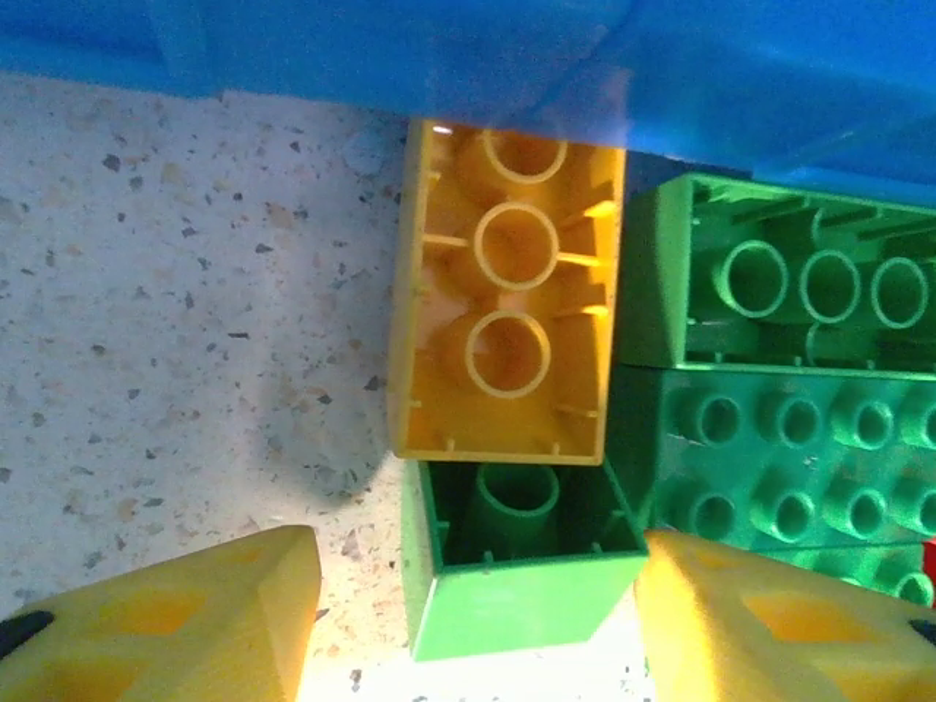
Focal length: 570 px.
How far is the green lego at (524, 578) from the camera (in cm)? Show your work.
Actual size ~ 2.9 cm
Edge pixels: (524, 465), (524, 647)
Size in pixels = 647 - 465 = 182 px
Distance from the camera = focal length * actual size / size in pixels = 570 * 2.9 / 182 = 9.1 cm
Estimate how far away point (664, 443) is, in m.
0.094
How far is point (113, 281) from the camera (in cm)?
9.0
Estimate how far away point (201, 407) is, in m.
0.094
